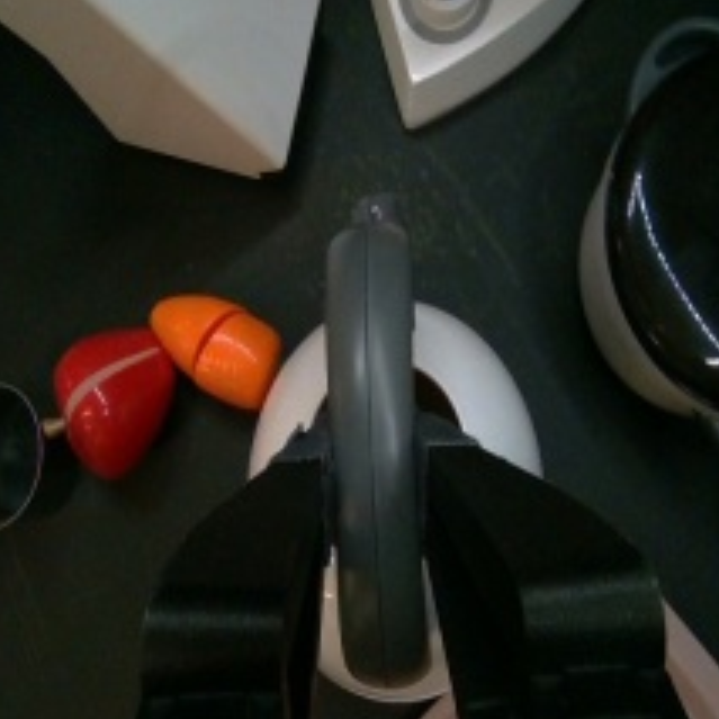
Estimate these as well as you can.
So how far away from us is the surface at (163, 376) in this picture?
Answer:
26.1 centimetres
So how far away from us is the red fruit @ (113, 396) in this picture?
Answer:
24.6 centimetres
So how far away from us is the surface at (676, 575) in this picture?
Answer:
24.6 centimetres
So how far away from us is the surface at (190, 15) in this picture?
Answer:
22.3 centimetres
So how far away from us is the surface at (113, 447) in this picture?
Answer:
24.6 centimetres
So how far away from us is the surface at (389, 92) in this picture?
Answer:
29.3 centimetres
